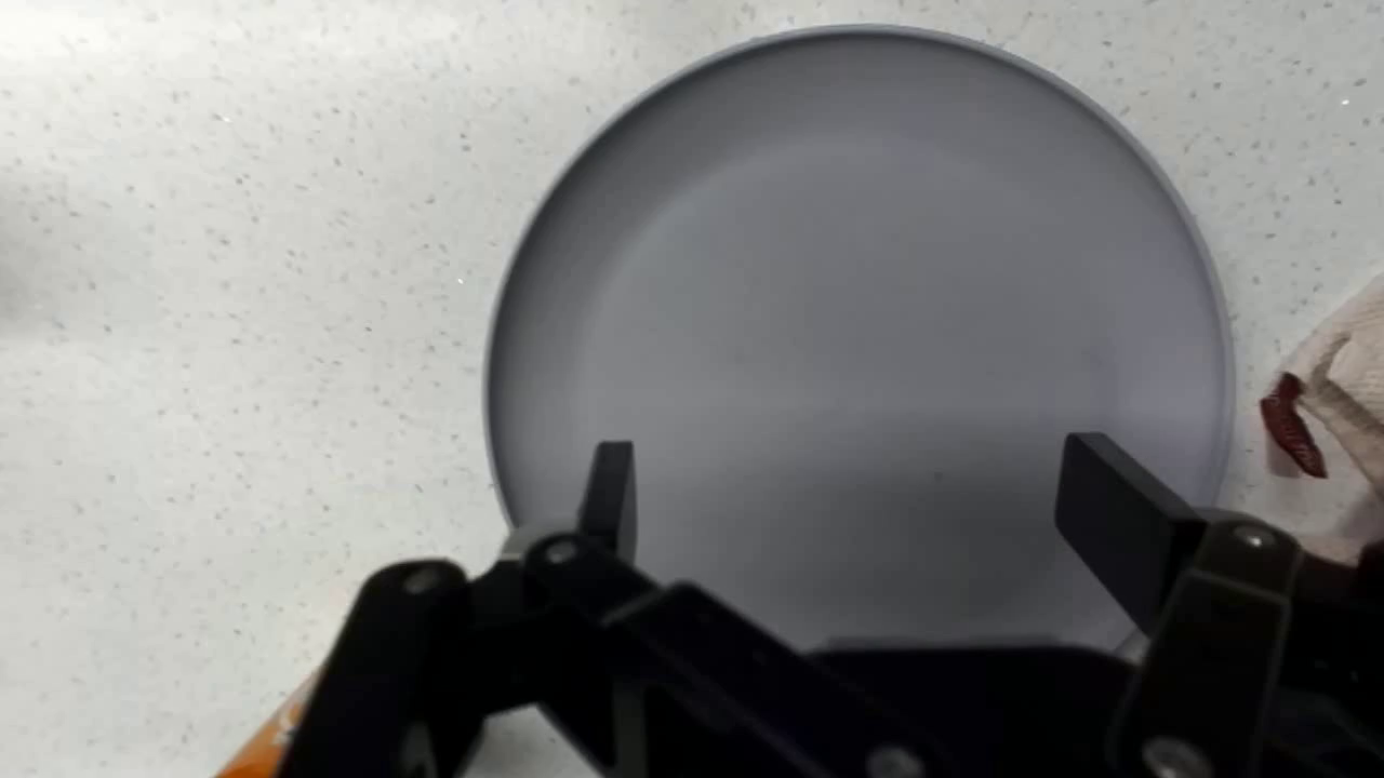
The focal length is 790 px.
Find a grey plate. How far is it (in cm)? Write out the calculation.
Location: (862, 282)
Edge pixels: (492, 334), (1226, 337)
Span in the image = √((1226 − 492)² + (337 − 334)²) = 734 px
Physical span ≈ 26.4 cm
Distance from the camera = focal length × physical span / span in the image = 790 × 26.4 / 734 = 28.4 cm
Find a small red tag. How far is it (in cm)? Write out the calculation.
Location: (1285, 425)
Edge pixels: (1277, 385), (1302, 469)
Span in the image = √((1302 − 1277)² + (469 − 385)²) = 88 px
Physical span ≈ 3.4 cm
Distance from the camera = focal length × physical span / span in the image = 790 × 3.4 / 88 = 30.5 cm
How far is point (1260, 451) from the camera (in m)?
0.294
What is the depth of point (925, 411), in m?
0.296
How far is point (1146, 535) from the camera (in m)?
0.131
